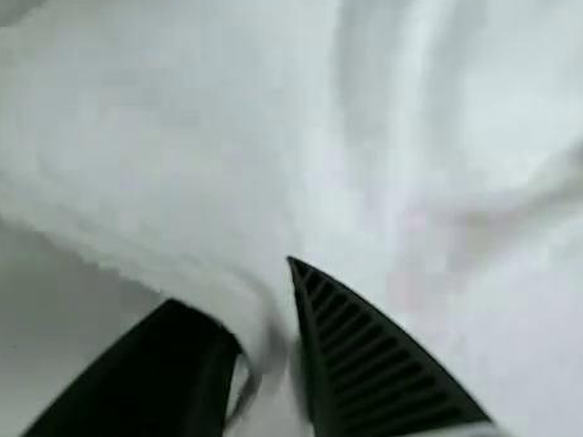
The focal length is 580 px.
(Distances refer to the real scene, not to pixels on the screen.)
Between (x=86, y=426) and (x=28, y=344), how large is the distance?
12.7cm

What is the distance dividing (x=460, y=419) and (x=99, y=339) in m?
0.143

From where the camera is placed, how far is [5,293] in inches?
7.39

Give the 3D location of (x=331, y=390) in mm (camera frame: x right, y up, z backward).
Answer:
(6, -27, -94)

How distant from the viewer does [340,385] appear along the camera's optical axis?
0.310 feet

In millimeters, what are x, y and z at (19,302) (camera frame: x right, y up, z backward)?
(-87, -27, -190)

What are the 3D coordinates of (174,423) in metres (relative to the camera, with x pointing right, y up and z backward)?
(-0.017, -0.030, -0.087)

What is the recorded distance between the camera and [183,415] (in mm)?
88

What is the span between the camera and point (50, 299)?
0.189 meters

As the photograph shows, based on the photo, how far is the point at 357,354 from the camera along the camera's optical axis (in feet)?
0.331

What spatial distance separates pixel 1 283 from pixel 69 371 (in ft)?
0.133

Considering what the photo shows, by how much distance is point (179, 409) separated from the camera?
89 millimetres

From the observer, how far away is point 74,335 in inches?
7.73

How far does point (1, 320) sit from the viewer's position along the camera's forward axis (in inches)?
7.60

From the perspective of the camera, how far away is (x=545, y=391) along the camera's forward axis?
0.215m
